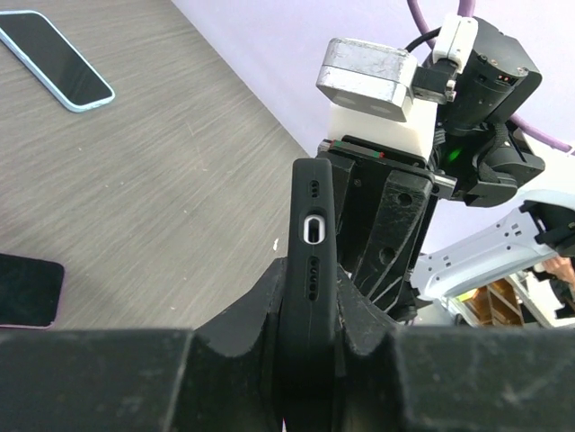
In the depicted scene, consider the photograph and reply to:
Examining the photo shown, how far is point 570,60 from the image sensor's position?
0.64 metres

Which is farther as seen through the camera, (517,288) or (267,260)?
(517,288)

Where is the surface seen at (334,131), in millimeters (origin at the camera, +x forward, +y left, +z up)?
(230, -28, 50)

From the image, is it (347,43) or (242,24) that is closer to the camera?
(347,43)

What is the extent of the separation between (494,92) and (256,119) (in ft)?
2.06

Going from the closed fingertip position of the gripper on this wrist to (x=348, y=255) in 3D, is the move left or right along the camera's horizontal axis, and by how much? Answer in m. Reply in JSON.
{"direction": "right", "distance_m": 0.032}

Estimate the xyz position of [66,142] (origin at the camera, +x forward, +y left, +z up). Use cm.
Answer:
(49.8, 27.6, 9.1)

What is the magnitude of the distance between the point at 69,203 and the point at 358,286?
386 mm

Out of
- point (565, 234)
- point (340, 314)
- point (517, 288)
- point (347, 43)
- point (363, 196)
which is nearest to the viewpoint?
point (340, 314)

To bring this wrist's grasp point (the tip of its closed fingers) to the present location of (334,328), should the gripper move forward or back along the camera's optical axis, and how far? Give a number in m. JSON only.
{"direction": "back", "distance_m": 0.071}

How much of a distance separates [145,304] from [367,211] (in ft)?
1.10

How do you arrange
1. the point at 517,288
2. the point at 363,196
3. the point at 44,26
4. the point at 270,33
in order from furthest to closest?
1. the point at 517,288
2. the point at 270,33
3. the point at 44,26
4. the point at 363,196

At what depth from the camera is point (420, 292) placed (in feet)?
1.97

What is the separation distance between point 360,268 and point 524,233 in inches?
15.57

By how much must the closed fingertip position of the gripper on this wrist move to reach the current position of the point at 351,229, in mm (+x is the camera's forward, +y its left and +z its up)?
(85, -33, 10)

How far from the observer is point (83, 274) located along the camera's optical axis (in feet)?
1.43

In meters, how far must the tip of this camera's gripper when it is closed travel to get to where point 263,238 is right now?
0.50

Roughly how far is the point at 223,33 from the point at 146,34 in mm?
180

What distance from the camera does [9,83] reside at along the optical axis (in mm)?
488

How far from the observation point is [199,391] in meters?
0.04

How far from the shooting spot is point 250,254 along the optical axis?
0.61m

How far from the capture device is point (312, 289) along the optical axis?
9.3cm

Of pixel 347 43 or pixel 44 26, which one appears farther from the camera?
pixel 44 26

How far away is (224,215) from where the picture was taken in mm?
616

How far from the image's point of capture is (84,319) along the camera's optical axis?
0.41 meters

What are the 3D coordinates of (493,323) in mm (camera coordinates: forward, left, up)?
(1015, -561, -292)
